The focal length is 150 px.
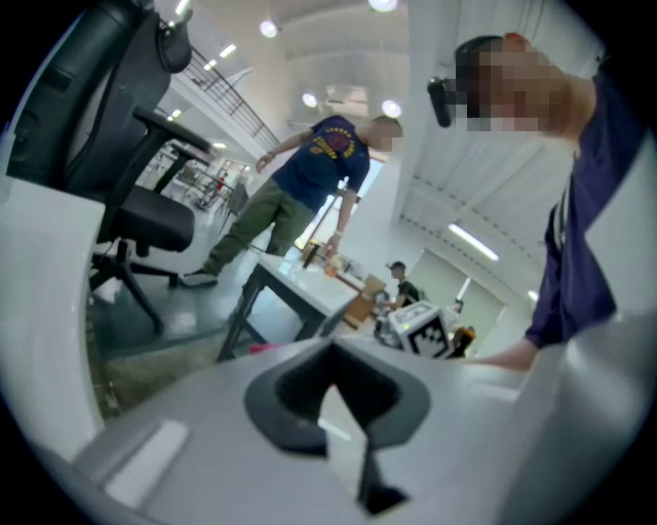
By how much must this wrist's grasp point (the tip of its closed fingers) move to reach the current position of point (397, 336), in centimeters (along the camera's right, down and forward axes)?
(7.5, 3.6, 5.9)

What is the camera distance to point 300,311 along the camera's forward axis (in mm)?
580

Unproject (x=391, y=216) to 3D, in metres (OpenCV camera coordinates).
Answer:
(1.589, -1.213, 3.731)

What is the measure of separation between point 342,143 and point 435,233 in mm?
3993

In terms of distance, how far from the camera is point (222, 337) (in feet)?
2.212

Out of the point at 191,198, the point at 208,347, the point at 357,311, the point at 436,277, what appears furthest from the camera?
the point at 436,277

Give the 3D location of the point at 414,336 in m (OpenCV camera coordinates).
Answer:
(0.094, 0.081, 0.150)

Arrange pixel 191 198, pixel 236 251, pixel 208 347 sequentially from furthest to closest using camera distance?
pixel 191 198 → pixel 236 251 → pixel 208 347

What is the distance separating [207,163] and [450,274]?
203.08 inches

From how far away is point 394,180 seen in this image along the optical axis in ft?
13.063

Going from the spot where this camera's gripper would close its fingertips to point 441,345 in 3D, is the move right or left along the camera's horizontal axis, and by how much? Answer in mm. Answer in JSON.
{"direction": "right", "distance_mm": 125}

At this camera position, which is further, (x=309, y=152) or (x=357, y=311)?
(x=357, y=311)

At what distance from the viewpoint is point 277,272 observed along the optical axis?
1.950 feet

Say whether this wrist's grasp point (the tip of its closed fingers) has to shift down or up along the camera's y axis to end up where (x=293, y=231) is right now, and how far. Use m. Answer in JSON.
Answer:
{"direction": "up", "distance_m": 0.239}

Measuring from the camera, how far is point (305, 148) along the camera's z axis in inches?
28.61

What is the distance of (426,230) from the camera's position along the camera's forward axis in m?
3.764

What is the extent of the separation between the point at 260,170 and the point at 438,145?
2.142 m

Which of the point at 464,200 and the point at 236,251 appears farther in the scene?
the point at 464,200

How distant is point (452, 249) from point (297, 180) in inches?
180.20

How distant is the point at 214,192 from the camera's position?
276.7cm

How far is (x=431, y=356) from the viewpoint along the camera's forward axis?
14.4cm

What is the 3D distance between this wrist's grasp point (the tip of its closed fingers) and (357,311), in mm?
1873

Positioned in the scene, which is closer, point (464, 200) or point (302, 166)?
point (302, 166)

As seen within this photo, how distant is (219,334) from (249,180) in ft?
20.362

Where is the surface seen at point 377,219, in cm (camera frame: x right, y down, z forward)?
(129.8, -120.6, 404.8)

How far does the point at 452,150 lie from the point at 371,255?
2.955 meters

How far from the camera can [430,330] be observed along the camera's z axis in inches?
5.94
